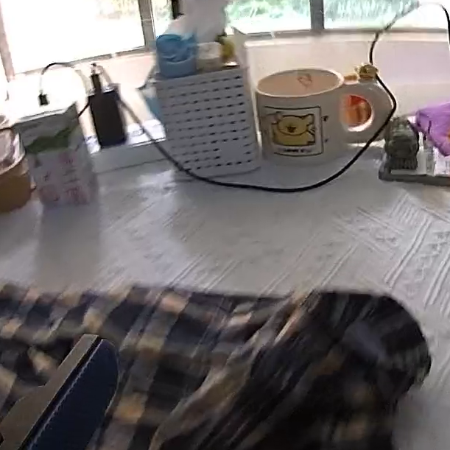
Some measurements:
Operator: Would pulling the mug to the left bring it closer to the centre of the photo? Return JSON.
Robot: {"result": "yes"}
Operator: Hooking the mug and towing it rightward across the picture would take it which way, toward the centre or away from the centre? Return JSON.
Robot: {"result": "away from the centre"}
